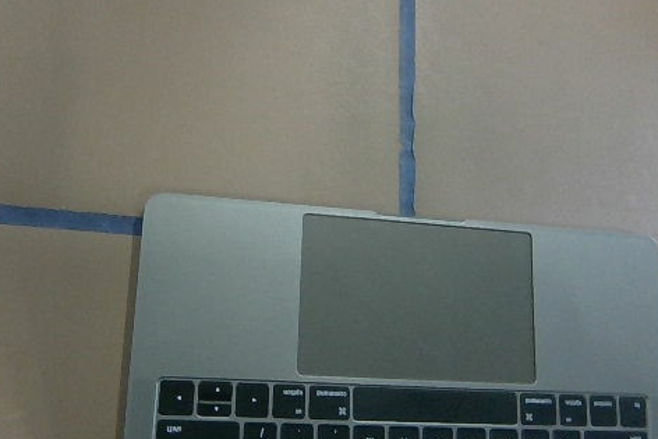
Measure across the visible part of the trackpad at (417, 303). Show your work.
Actual span ≈ 8.5 cm
Edges: (415, 379), (421, 224)
Span in pixels = sqrt((421 - 415)^2 + (379 - 224)^2) = 155 px
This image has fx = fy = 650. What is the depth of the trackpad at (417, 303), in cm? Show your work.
Depth = focal length * actual span / span in pixels = 650 * 8.5 / 155 = 35.6 cm
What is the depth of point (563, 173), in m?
0.399
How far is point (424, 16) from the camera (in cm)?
40.1
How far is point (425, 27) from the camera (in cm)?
40.0
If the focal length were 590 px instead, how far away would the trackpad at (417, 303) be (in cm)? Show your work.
Depth = focal length * actual span / span in pixels = 590 * 8.5 / 155 = 32.4 cm
